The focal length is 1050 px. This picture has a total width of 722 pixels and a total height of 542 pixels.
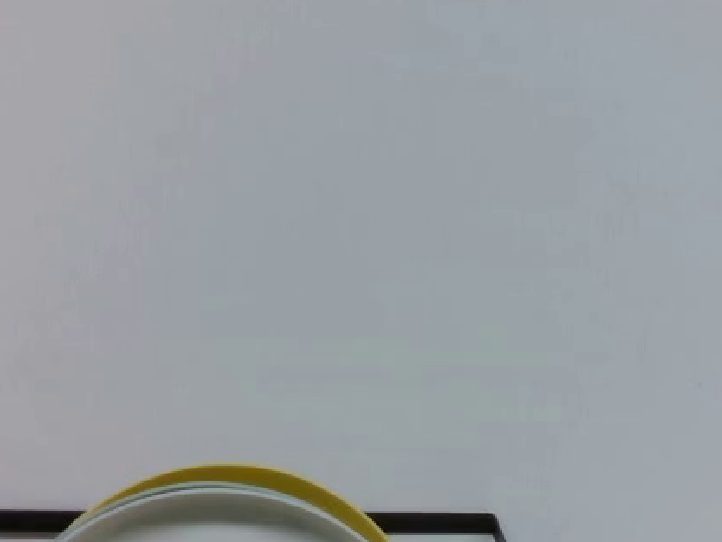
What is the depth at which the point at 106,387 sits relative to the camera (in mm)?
531

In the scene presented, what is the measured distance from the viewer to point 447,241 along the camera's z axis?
20.93 inches

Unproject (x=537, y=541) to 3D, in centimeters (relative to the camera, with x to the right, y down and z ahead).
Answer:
(9.5, 14.5, 55.3)

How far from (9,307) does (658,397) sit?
0.33 metres

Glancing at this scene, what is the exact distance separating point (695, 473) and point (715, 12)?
9.27 inches

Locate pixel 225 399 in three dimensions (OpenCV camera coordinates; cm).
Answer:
(-6.9, 6.5, 53.4)

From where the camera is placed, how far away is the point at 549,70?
52.1 cm

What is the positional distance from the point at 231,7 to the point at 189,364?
17.4 cm

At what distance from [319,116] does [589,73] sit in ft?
0.44

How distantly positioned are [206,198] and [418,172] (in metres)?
0.10

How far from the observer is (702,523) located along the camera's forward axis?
555 millimetres

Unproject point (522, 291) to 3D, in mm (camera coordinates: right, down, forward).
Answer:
(83, 11, 538)

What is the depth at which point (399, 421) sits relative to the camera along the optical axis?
1.773 feet

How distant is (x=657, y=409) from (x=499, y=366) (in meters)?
0.09

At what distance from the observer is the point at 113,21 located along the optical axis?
0.50 metres

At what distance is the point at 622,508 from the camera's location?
0.55 meters

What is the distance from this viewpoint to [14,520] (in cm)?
53.5

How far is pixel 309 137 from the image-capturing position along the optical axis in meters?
0.52
